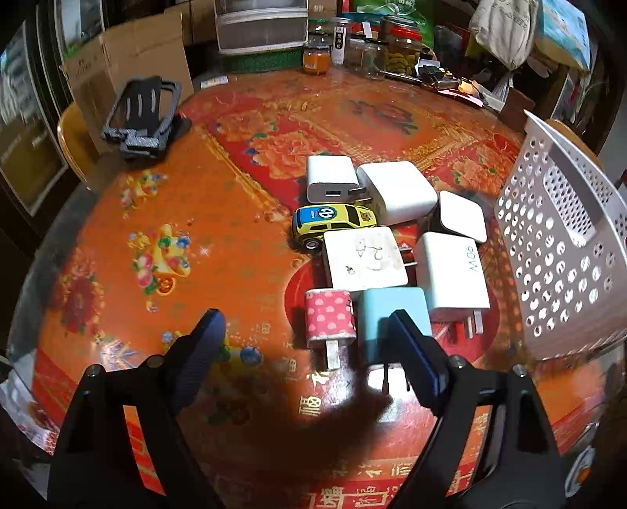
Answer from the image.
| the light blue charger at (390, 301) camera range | 13 centimetres. |
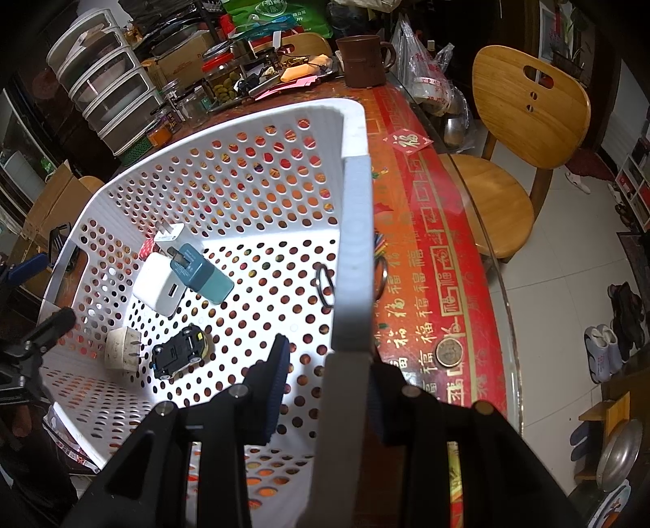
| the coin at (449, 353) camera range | 16 centimetres. |
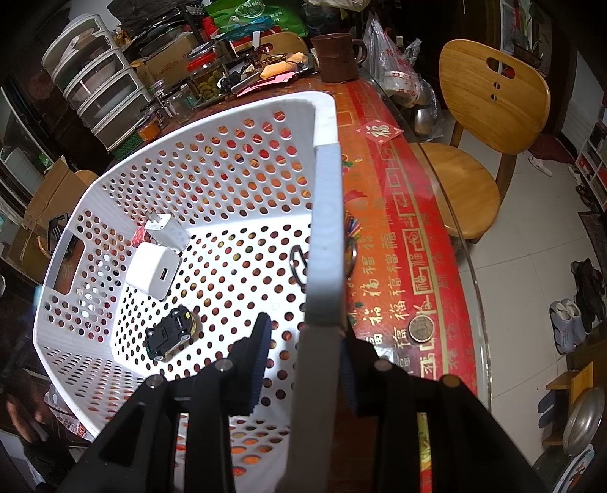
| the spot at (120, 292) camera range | 24 centimetres. |
